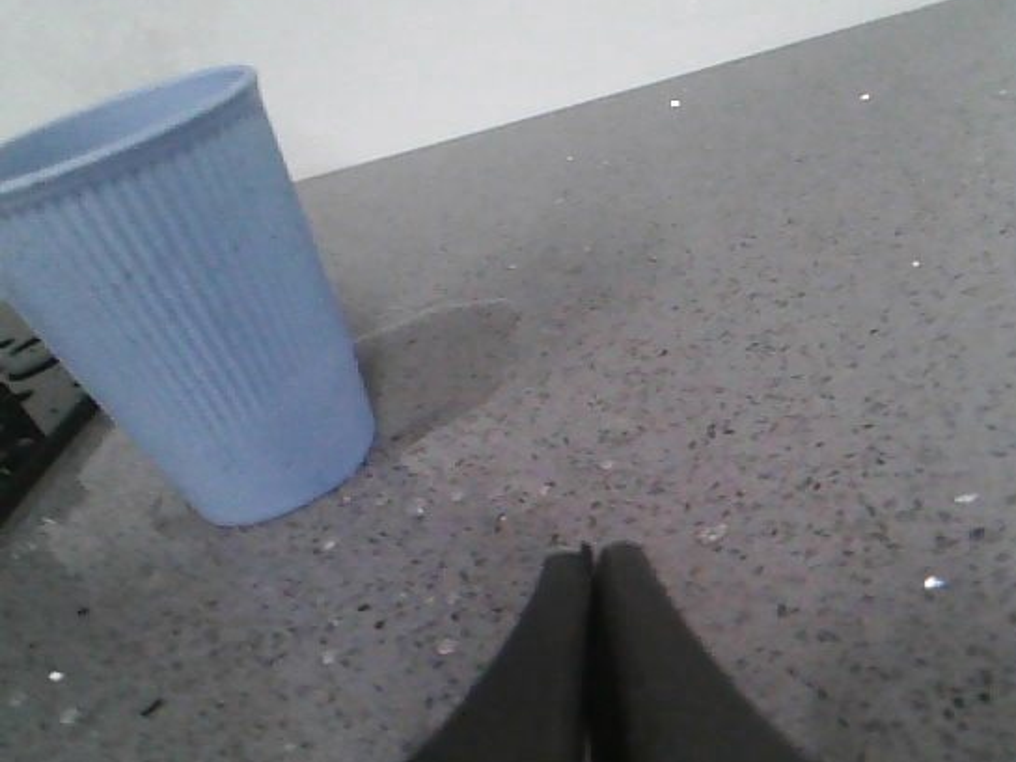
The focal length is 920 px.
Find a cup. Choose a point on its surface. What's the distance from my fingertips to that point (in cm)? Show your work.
Where the fingertips would meet: at (614, 617), depth: about 11.7 cm
Cup: at (159, 258), depth: about 18.8 cm
Forward = object depth - fingertip depth = 18.8 - 11.7 = 7.1 cm
Right of the fingertips: about -9.1 cm
Down from the fingertips: about -5.4 cm
Straight-line distance = sqrt(forward^2 + right^2 + down^2) = sqrt(7.1^2 + (-9.1)^2 + (-5.4)^2) = 12.7 cm
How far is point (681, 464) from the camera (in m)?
0.232
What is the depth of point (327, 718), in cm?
19.1
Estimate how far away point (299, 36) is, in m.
0.517
